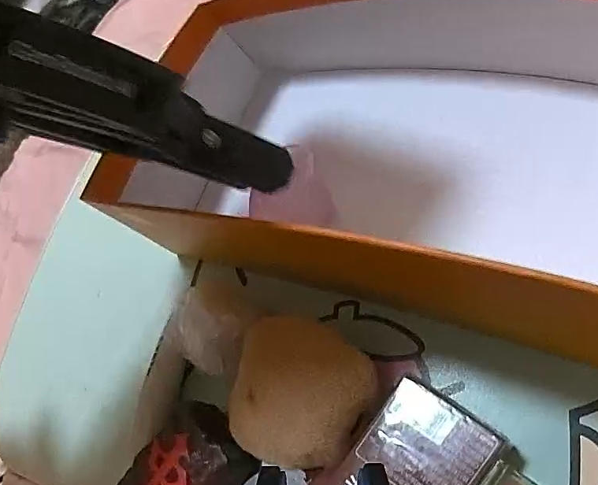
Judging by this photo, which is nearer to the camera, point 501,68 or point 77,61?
point 77,61

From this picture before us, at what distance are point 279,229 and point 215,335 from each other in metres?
0.065

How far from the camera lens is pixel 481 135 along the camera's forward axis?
19.8 centimetres

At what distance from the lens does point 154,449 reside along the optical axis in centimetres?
17.6

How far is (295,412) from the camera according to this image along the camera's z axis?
0.151 metres

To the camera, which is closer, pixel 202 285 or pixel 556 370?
pixel 556 370

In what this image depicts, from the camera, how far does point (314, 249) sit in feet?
0.482

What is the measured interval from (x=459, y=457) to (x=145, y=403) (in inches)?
5.96

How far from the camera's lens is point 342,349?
0.517ft

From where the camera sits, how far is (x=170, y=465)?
0.168 meters

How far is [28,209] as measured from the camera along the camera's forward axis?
32.29 inches

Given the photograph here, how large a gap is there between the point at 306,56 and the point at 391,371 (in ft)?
0.581

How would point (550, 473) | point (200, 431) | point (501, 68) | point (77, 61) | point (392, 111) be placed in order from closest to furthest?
point (77, 61) → point (550, 473) → point (200, 431) → point (501, 68) → point (392, 111)

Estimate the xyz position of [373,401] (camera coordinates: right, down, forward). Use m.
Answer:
(0.025, 0.052, 0.152)

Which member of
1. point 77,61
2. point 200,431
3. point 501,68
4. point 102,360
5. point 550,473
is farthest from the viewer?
point 102,360

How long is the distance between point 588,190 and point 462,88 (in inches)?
3.19

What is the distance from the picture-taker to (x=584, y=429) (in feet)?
0.419

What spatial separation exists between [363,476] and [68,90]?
11.8 centimetres

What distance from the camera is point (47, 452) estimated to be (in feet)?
0.845

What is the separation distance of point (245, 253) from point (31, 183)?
2.810 ft

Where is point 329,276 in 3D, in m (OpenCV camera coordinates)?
(0.011, 0.012, 0.176)

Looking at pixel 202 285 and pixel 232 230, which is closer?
pixel 232 230

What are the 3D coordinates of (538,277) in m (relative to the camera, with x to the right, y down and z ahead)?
(0.051, 0.005, 0.094)
